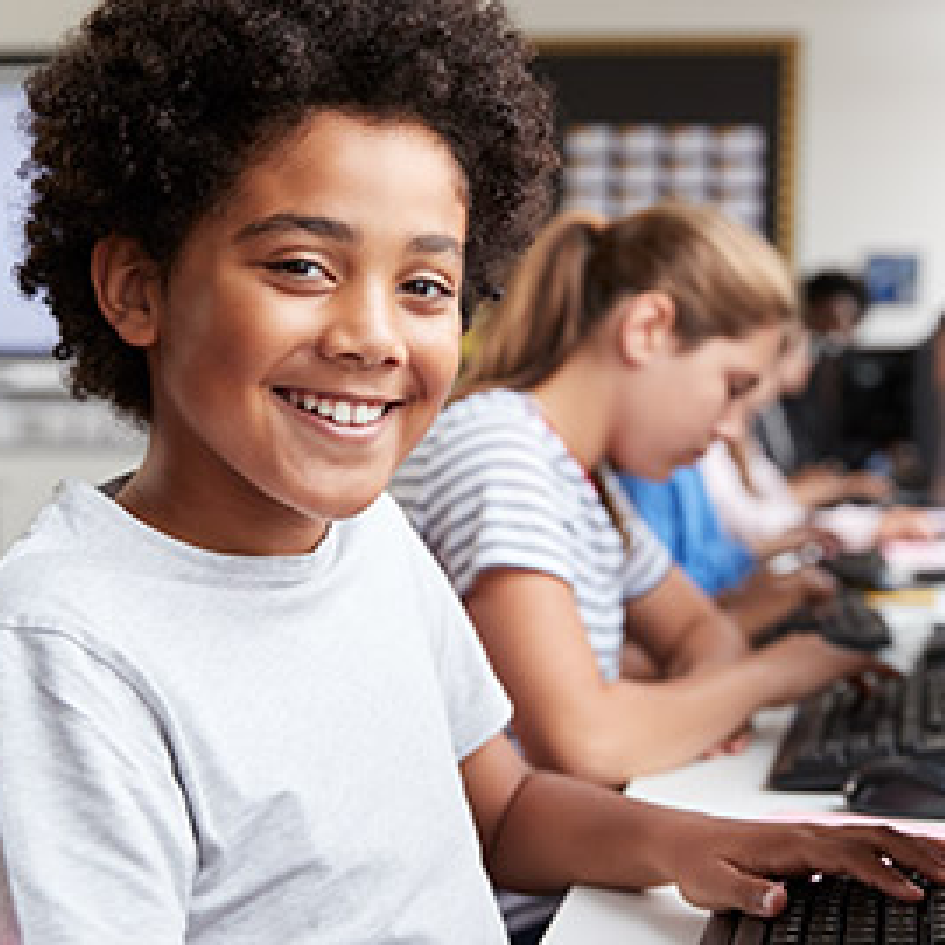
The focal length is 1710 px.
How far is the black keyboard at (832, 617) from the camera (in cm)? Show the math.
Edge pixels: (763, 635), (890, 644)
Real size ≈ 16.3 cm
Apparent size = √((890 − 763)² + (644 − 635)²) = 127 px
Depth = focal length × real size ÷ apparent size = 1710 × 16.3 ÷ 127 = 219.5 cm
